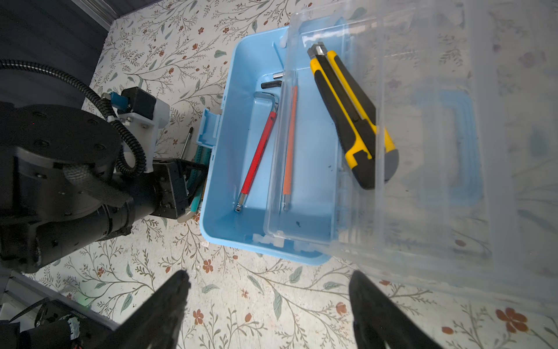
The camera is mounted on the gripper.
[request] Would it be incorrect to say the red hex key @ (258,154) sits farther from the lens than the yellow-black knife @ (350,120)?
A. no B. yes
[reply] A. no
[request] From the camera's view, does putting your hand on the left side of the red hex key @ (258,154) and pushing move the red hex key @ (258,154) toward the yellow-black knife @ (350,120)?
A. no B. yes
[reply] B. yes
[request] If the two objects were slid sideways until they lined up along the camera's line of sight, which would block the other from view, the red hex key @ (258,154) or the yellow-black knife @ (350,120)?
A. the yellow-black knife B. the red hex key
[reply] A. the yellow-black knife
